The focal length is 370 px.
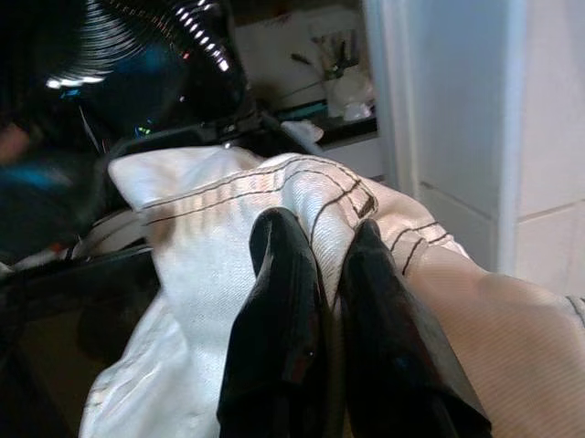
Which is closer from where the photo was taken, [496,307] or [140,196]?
[496,307]

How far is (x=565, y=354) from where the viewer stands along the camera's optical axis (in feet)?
0.225

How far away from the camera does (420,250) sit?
0.111m

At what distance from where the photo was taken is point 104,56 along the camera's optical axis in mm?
591

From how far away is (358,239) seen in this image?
80mm

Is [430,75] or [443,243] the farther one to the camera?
[430,75]

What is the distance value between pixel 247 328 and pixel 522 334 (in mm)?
55

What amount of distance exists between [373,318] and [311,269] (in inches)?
0.62

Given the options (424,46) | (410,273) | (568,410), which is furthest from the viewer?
(424,46)

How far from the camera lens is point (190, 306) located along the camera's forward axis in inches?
4.70

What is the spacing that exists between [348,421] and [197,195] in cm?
8.6

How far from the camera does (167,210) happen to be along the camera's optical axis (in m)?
0.129

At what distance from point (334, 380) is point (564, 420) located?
3.9 centimetres

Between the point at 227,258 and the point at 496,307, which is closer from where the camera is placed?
the point at 496,307

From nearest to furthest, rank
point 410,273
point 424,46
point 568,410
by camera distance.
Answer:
point 568,410 < point 410,273 < point 424,46

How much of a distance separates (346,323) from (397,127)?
1.032ft

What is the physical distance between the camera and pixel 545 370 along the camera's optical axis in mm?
68

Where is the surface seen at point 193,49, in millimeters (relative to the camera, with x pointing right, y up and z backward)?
(-160, 267, -596)

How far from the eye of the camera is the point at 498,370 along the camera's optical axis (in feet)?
0.235

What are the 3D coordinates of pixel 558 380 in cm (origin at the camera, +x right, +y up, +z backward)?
(4.8, -3.0, -6.6)

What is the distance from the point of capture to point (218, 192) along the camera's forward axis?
0.408 ft

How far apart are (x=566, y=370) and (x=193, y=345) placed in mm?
99

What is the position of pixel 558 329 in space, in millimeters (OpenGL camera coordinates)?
(52, -23, -72)
